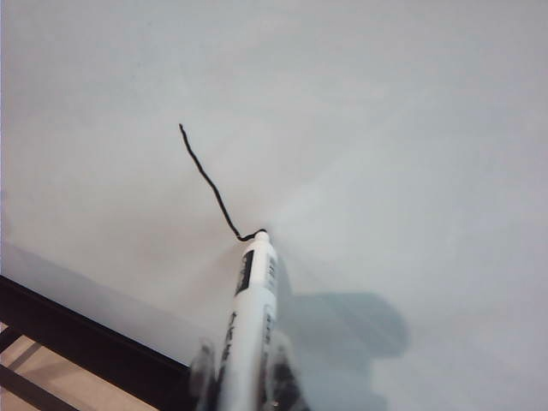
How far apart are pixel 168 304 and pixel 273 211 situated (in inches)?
5.13

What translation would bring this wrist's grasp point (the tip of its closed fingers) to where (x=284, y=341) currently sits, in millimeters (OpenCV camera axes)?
(12, 42, 129)

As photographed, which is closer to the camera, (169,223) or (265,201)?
(265,201)

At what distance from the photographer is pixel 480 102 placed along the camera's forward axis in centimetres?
11.2

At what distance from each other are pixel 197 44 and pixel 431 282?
12.9cm

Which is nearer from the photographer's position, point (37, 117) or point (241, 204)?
point (241, 204)

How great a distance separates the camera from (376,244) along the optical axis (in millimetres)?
158

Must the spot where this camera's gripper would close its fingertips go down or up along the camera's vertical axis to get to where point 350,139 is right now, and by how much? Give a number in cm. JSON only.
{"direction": "up", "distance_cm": 6.0}

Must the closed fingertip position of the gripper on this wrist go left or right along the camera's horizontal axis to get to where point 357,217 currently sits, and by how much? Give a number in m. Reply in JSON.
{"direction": "right", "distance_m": 0.040}

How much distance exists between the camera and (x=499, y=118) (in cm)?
11.3

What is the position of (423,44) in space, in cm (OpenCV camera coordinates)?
(4.1, -4.5, 11.1)

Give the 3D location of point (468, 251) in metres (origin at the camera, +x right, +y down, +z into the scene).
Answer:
(0.068, 0.017, 0.141)

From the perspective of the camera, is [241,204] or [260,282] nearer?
[260,282]

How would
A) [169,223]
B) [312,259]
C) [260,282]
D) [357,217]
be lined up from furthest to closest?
[169,223], [312,259], [357,217], [260,282]

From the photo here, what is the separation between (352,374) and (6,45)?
9.77 inches

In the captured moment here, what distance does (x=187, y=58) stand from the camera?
151 mm

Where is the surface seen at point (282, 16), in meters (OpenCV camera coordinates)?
(0.001, -0.060, 0.124)

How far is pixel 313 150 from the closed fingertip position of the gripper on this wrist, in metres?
0.080

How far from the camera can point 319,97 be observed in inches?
5.26

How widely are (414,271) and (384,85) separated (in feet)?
0.250

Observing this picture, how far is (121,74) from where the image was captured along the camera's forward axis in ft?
0.562

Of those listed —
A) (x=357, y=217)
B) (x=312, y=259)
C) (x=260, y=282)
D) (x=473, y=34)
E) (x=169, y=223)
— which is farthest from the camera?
(x=169, y=223)

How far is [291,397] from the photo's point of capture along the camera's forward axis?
81mm

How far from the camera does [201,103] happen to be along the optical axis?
6.23 inches

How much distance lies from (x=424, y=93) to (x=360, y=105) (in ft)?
0.065

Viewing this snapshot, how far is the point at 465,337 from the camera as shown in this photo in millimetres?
164

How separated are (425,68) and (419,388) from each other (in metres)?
0.157
